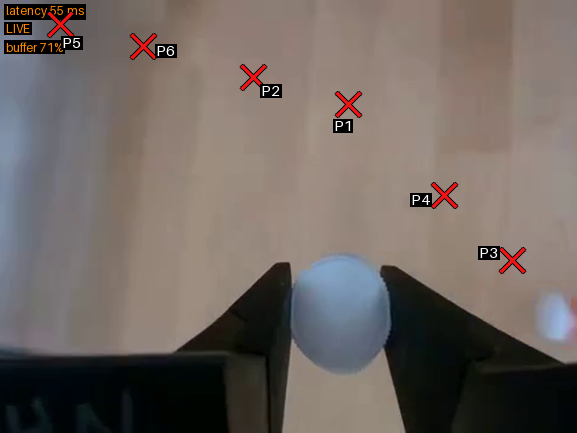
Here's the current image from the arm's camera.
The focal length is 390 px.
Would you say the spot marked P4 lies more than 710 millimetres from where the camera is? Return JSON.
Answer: {"estimate": false}
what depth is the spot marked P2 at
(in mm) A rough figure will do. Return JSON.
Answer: {"estimate_mm": 333}
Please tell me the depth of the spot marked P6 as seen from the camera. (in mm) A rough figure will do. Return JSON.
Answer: {"estimate_mm": 356}
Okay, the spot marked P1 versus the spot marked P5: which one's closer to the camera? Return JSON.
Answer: {"estimate": "spot marked P1"}
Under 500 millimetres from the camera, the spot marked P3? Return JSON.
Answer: {"estimate": true}
